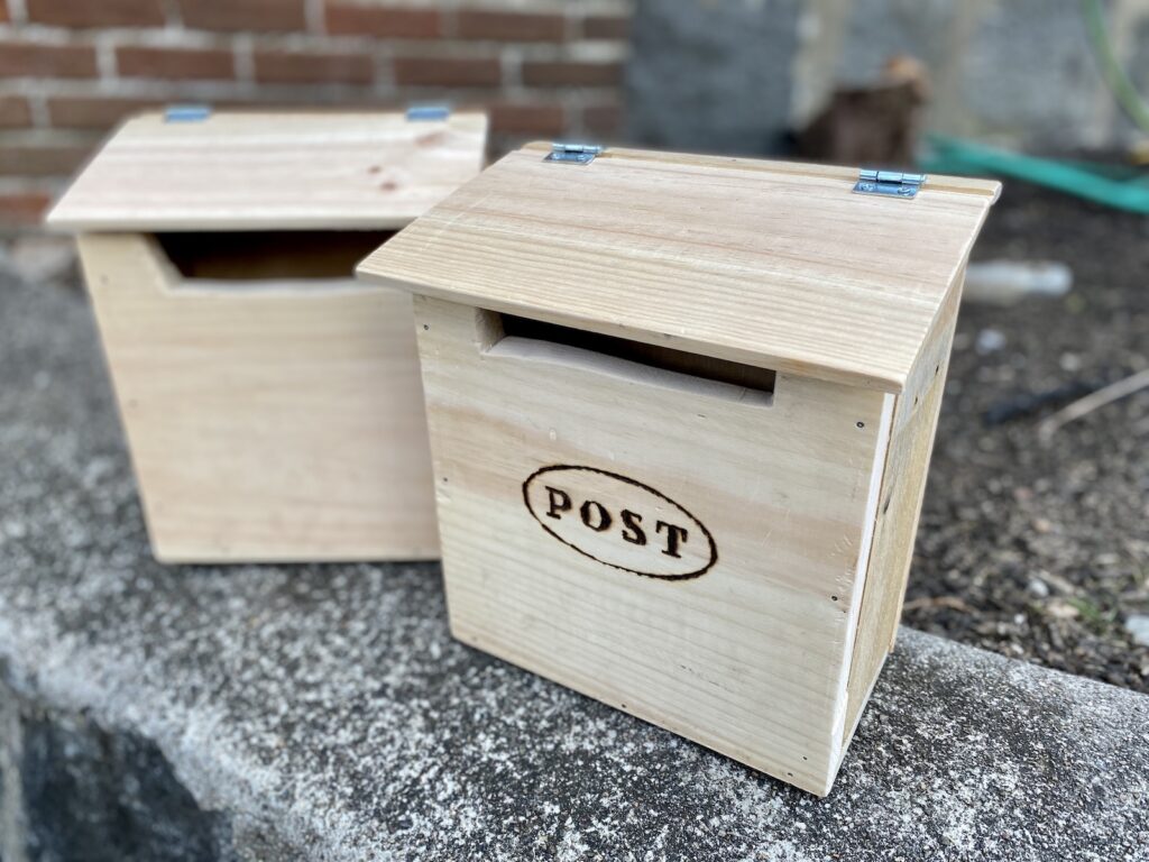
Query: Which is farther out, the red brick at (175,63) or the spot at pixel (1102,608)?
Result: The red brick at (175,63).
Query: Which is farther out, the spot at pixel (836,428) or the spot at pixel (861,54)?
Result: The spot at pixel (861,54).
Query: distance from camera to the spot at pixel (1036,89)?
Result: 3.29 m.
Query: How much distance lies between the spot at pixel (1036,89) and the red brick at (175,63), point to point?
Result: 1.94 m.
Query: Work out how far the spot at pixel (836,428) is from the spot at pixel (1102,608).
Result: 0.59 m.
